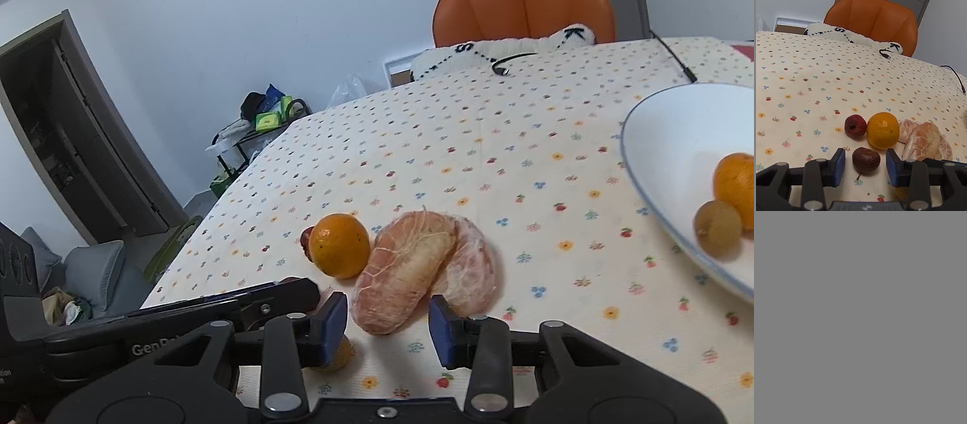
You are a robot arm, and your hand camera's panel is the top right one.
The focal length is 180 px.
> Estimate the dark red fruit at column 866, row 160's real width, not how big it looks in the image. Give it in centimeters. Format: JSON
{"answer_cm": 2.6}
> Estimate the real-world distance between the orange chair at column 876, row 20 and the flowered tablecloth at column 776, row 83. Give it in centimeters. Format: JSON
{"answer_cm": 79.8}
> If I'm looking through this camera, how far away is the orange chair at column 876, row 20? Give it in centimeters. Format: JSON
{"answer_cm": 87.7}
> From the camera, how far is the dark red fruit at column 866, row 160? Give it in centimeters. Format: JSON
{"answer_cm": 15.5}
